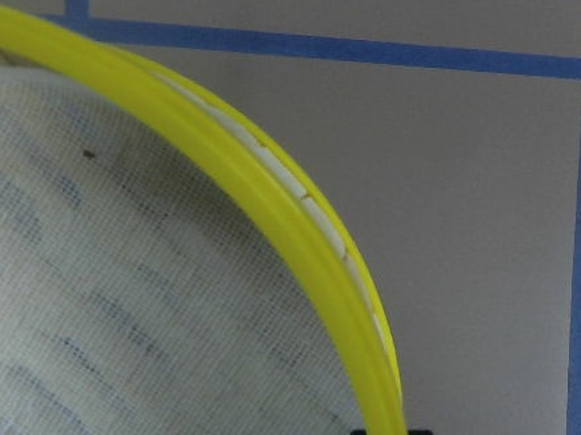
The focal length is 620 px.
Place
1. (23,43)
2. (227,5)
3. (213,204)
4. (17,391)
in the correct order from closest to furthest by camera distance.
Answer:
(23,43) < (213,204) < (17,391) < (227,5)

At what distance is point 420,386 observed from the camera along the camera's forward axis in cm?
28.2

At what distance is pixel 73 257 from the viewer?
6.35 inches

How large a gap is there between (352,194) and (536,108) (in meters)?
0.095

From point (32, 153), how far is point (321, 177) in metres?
0.147

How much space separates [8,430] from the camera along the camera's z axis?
17.2cm

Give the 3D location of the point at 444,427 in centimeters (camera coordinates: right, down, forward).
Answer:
(7.2, 10.0, 28.2)

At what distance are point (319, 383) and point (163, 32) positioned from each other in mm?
184

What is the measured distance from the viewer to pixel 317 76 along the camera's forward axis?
0.279 m

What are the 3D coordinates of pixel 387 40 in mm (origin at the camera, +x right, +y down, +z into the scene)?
(44, -80, 278)

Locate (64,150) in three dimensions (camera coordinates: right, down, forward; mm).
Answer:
(-53, -16, 152)

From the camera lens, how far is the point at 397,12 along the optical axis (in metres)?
0.278

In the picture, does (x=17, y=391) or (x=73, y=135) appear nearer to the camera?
(x=73, y=135)

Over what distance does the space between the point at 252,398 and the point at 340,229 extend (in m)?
0.051

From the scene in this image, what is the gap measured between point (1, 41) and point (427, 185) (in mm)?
198

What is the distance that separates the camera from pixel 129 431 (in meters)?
0.169

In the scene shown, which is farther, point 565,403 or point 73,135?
point 565,403

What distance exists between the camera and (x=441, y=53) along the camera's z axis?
0.279 metres

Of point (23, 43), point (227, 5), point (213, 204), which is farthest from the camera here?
point (227, 5)

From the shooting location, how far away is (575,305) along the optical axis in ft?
0.926

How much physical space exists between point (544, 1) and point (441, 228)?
0.115 metres

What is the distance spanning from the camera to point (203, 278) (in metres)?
0.157

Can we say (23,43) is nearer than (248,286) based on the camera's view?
Yes
